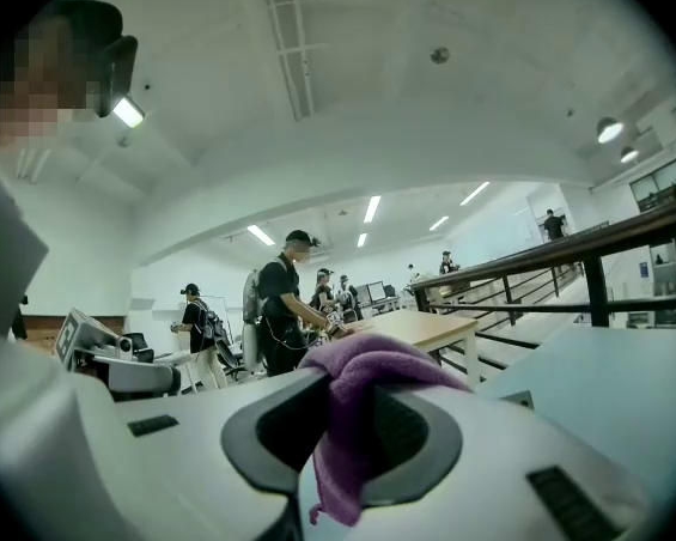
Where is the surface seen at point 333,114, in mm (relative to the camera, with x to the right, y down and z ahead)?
(-79, -2103, 2000)

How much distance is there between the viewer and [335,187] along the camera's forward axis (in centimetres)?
192.7

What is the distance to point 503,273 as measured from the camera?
0.683m

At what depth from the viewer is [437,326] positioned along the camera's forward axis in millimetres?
927

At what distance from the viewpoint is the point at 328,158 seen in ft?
6.433

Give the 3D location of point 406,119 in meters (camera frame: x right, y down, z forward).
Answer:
(0.907, -2.076, 1.955)

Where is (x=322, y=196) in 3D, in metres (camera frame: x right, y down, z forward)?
(-0.176, -0.824, 1.940)

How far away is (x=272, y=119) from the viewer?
1953 millimetres

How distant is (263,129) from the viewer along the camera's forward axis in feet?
6.572

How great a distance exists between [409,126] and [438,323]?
2.493m

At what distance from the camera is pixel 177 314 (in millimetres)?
2569

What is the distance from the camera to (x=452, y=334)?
0.780 meters

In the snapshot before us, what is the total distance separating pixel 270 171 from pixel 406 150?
5.530ft

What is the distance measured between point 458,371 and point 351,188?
7.071ft

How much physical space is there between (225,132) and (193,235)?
145.4 centimetres

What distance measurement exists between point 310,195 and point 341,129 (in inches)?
40.68

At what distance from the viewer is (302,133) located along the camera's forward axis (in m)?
1.994

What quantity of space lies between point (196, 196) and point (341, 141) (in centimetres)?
198.3
